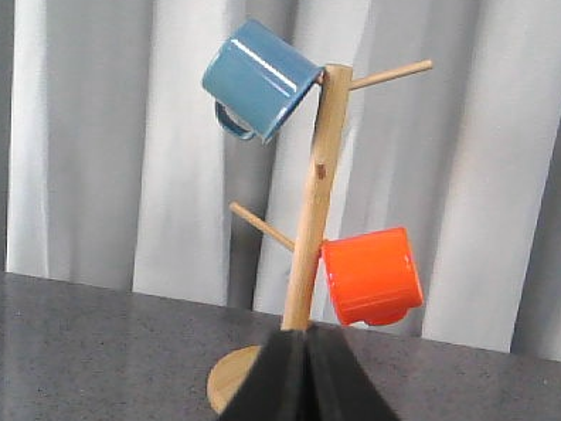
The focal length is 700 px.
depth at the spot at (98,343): 64.5 centimeters
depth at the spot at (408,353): 70.1 centimeters
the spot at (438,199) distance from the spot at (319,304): 16.6 centimeters
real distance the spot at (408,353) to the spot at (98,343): 30.2 centimeters
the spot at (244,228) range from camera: 74.9 centimeters
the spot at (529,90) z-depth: 63.6 centimeters
